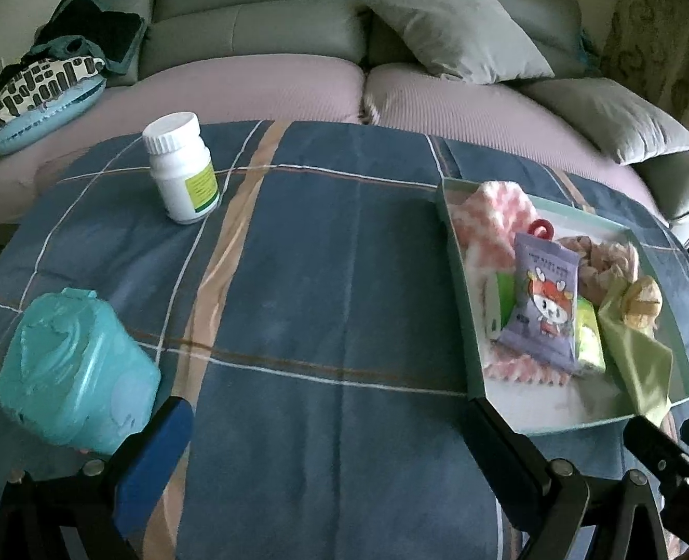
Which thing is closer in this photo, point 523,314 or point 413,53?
point 523,314

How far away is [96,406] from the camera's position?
4.22 inches

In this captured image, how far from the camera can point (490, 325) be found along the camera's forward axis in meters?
0.20

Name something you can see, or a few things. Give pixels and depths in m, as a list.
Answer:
- teal wipes tub (77, 367): 0.103 m
- white pill bottle (181, 169): 0.230 m
- purple wipes pack (542, 304): 0.180 m
- shallow teal-rimmed tray (457, 274): 0.226 m

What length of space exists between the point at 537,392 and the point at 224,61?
97.3 centimetres

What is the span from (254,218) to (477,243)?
189 mm

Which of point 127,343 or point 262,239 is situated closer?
point 127,343

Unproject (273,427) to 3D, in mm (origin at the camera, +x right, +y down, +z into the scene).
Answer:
(-40, 85, 167)

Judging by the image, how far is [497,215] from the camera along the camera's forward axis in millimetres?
233

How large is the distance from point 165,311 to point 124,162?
27.4 centimetres

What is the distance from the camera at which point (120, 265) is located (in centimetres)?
23.2

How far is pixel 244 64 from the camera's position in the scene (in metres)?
0.65

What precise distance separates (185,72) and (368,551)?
974mm

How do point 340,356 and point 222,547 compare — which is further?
point 340,356

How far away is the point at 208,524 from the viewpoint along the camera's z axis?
0.409ft

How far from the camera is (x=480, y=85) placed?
61.3cm

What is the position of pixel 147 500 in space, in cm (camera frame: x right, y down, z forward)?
(-5.2, 5.8, 5.8)

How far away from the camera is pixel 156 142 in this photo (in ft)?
0.67
